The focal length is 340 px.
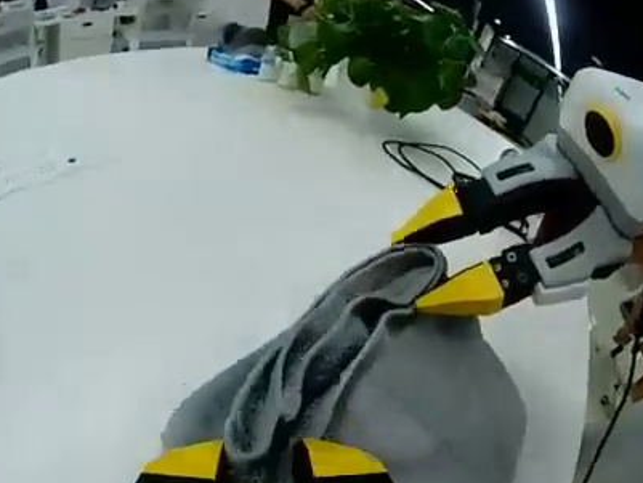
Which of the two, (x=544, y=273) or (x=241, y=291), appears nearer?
(x=544, y=273)

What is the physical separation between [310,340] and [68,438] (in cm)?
14.0

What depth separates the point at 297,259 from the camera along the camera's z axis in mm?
283

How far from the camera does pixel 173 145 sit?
1.216ft

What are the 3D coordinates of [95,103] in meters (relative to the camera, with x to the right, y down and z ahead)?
(-0.344, -0.236, 0.422)

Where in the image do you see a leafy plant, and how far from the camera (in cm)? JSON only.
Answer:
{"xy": [393, 50], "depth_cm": 51.7}

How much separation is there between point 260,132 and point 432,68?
1.065ft

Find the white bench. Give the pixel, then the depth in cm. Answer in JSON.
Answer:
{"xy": [16, 299], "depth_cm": 16.1}

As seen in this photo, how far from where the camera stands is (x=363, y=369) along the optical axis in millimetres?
143

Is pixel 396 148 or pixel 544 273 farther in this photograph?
pixel 396 148

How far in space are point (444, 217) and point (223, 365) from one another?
15.7 cm

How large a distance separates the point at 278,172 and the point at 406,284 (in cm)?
24.6

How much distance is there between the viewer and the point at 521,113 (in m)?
5.07

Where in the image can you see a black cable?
[425,162]

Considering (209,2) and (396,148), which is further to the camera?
(209,2)

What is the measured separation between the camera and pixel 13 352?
135 millimetres

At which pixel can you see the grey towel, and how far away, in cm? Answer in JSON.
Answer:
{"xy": [417, 411], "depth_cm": 14.6}

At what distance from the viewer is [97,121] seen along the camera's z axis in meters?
0.38

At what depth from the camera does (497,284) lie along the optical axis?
15.6 centimetres

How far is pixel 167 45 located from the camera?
2119mm

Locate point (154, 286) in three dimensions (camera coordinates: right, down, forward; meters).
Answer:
(-0.115, 0.029, 0.214)
